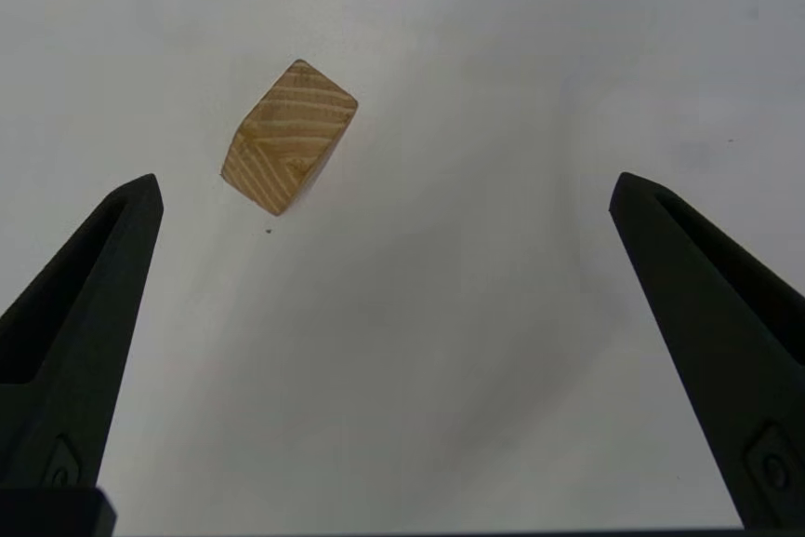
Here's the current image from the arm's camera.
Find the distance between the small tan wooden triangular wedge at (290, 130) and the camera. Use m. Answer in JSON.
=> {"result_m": 0.179}
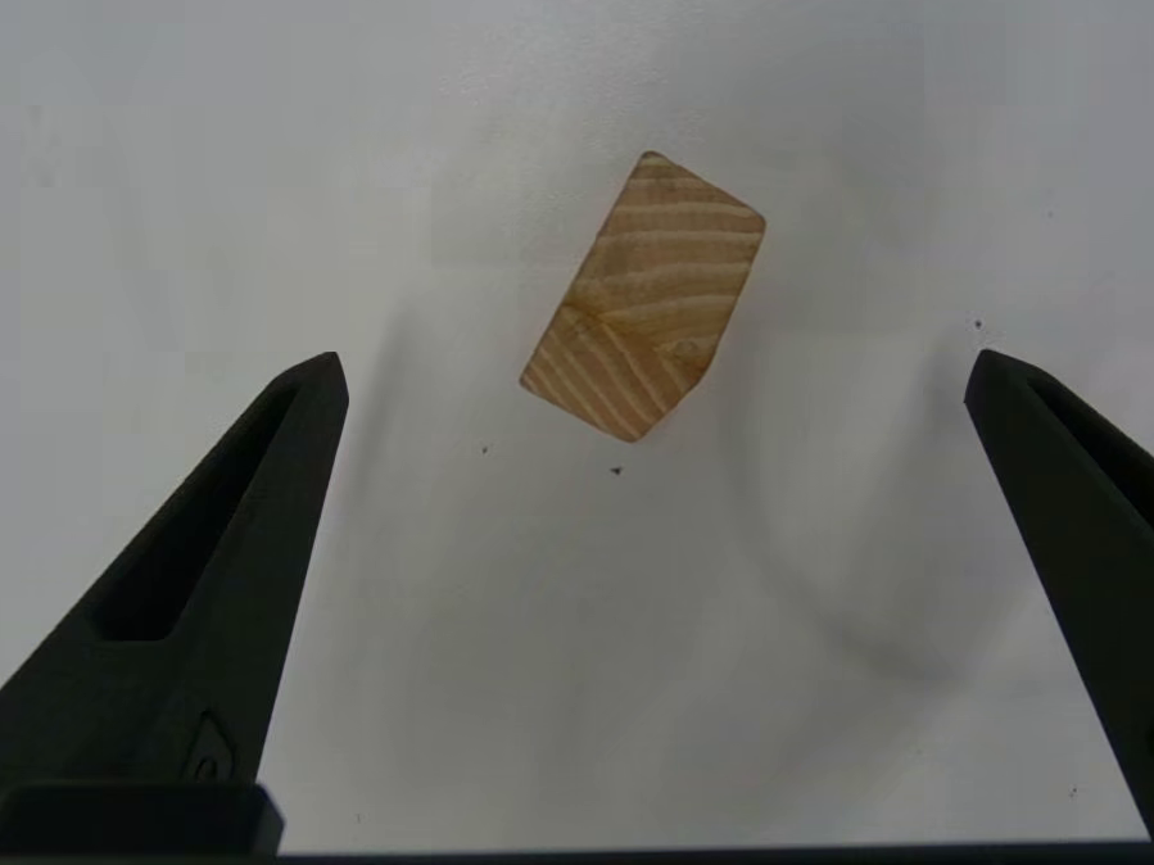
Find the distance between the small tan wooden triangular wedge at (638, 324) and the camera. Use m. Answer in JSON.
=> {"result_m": 0.127}
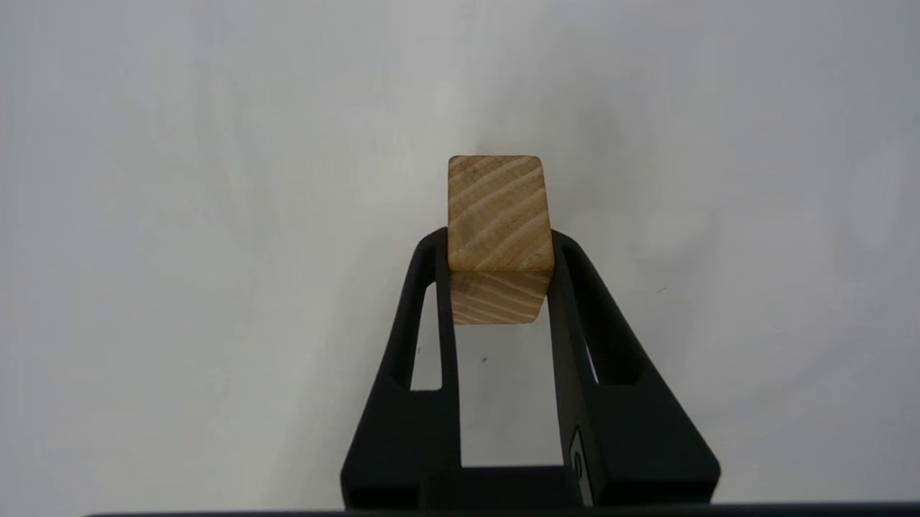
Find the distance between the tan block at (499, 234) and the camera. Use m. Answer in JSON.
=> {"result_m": 0.117}
